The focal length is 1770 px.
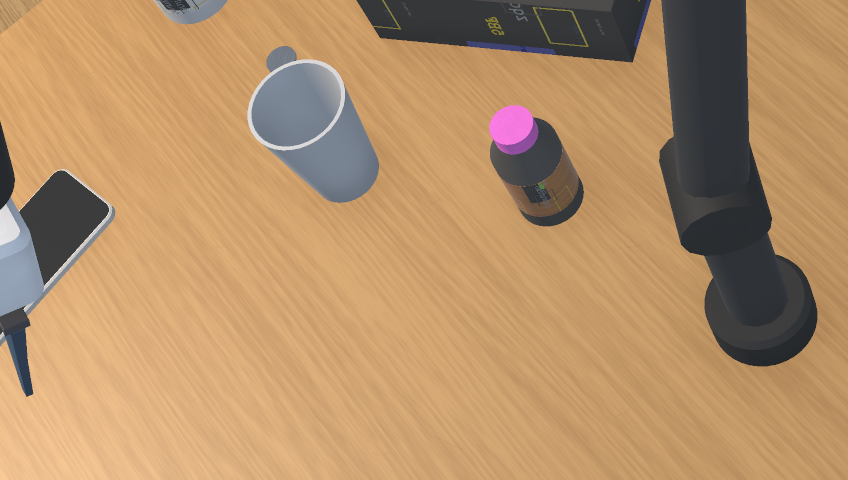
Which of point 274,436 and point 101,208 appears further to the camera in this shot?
point 101,208

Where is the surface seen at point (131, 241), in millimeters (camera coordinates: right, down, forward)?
(-223, 1, 1349)

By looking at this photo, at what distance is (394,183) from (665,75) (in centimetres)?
21.1

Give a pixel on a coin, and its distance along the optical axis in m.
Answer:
(280, 57), 1.380 m

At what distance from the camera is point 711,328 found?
3.704ft

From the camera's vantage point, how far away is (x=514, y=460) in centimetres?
116.5

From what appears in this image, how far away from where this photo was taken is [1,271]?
2.981 feet

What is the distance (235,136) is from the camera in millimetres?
1362

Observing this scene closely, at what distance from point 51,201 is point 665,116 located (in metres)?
0.484

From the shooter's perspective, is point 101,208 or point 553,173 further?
point 101,208

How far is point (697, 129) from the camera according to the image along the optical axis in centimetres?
91.2

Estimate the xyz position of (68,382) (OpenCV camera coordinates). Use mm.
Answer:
(-263, 105, 1309)

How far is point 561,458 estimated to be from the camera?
115.5 cm

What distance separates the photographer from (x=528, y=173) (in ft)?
3.854

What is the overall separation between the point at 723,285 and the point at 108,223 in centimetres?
51.4

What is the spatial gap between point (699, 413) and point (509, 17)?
32.3 cm

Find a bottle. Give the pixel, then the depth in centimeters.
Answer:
[534,167], 117.3 centimeters

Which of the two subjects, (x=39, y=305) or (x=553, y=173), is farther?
(x=39, y=305)

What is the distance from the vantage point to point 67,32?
146.9 centimetres
